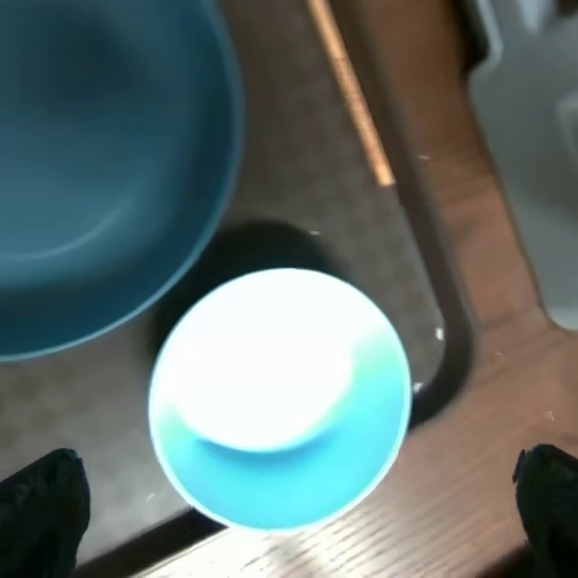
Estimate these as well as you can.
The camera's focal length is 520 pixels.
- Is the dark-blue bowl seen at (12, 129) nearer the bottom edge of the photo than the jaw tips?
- no
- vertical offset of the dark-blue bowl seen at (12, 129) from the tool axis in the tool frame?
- up by 3.3 centimetres
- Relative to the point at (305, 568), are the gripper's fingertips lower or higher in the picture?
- higher
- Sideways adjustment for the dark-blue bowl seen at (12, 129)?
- left by 13.5 centimetres
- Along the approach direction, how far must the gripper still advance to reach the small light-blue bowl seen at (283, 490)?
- about 11.8 centimetres
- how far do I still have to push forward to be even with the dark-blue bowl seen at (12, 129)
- about 18.1 centimetres
